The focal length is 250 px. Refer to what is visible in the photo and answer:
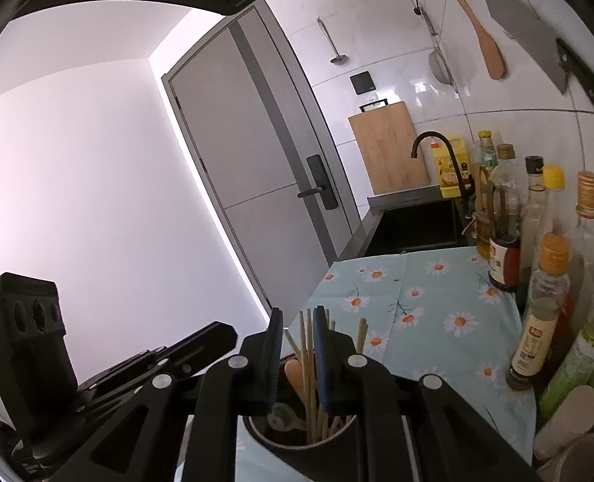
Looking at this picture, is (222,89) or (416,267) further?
(222,89)

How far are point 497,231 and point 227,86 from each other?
1.386m

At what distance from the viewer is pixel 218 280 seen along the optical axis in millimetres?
1612

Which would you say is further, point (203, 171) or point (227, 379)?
point (203, 171)

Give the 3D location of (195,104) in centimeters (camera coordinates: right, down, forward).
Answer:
(-62.8, -86.5, 128.1)

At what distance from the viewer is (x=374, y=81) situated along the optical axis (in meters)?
0.819

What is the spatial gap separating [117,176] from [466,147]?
1727 mm

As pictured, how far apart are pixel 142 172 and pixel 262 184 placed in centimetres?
75.1

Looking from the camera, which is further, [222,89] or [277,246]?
[277,246]

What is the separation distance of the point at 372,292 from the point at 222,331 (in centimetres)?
43.9

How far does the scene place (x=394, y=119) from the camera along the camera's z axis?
851 millimetres

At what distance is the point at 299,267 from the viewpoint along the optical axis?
59.79 inches

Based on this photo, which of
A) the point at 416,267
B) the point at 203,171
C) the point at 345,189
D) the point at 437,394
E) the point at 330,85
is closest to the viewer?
the point at 437,394

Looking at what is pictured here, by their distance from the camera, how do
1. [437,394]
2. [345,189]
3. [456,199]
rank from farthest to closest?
[345,189], [456,199], [437,394]

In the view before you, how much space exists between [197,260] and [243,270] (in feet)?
1.229

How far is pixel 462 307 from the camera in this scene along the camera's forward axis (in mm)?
357

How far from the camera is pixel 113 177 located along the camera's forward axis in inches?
42.42

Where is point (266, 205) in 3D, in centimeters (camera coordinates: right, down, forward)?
(-17.4, -20.9, 141.6)

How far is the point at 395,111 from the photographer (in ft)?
2.740

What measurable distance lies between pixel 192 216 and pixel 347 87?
119.2 centimetres

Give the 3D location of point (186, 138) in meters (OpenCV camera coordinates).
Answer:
(-0.724, -0.692, 1.421)

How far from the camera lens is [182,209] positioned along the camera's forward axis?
1.446 meters

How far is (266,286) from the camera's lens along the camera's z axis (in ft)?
5.718
